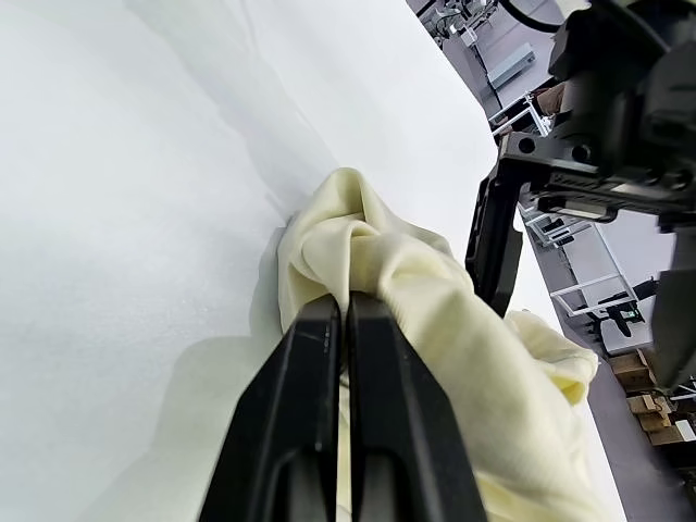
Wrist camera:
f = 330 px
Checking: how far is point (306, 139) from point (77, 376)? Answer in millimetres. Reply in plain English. Point (306, 139) and point (77, 376) sit about 181 millimetres from each other.
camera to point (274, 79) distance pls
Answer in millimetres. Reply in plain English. In this image, the depth of point (274, 79) is roughly 217 millimetres.
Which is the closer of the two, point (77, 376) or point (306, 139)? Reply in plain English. Between point (306, 139) and point (77, 376), the nearer to the camera turns out to be point (77, 376).
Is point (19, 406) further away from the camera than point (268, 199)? no
